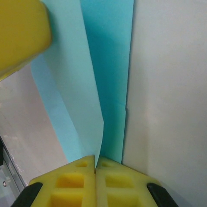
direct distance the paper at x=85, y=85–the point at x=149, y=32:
0.038 metres
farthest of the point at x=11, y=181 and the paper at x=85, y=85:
the point at x=11, y=181
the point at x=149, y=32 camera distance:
0.063 metres
